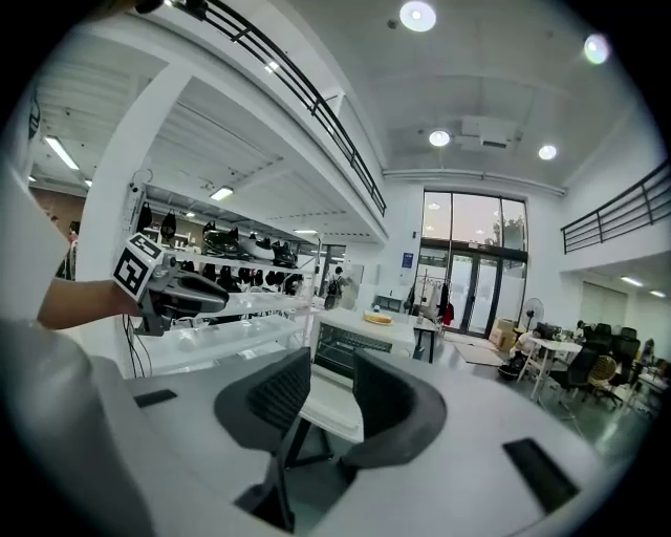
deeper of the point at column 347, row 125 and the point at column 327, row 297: the point at column 327, row 297
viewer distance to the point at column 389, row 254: 4.6 m
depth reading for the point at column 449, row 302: 3.7 m
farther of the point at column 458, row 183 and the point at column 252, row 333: the point at column 458, row 183
